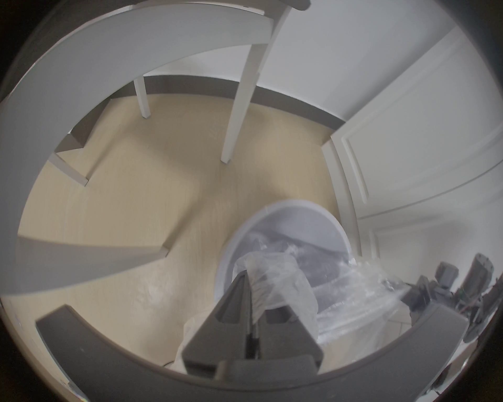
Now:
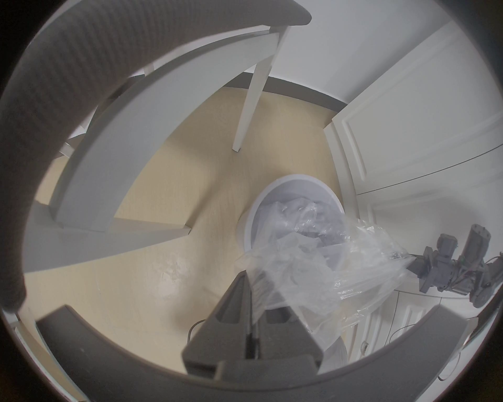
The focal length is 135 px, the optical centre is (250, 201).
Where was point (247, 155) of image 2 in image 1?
[237, 172]
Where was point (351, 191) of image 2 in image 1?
[351, 214]
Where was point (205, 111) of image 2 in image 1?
[195, 121]
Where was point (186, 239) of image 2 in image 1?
[161, 265]
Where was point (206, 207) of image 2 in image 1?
[184, 229]
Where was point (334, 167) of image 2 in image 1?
[332, 188]
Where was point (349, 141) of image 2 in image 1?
[349, 160]
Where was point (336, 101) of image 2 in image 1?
[334, 118]
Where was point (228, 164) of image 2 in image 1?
[214, 181]
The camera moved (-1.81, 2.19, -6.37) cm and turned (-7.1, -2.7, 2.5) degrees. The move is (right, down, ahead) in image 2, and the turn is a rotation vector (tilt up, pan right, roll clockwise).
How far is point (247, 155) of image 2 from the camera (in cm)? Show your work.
Same point in image 1: (237, 172)
Lens distortion: small
Without the rotation = (237, 172) rotated by (7.1, 2.7, -2.5) degrees = (241, 155)
Disparity in x = 241 - 247 = -6 px, too small to triangulate
Depth by eye ≈ 49.3 cm
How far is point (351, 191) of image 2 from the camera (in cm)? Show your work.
Same point in image 1: (351, 214)
Lens distortion: too large to triangulate
Depth by eye ≈ 52.8 cm
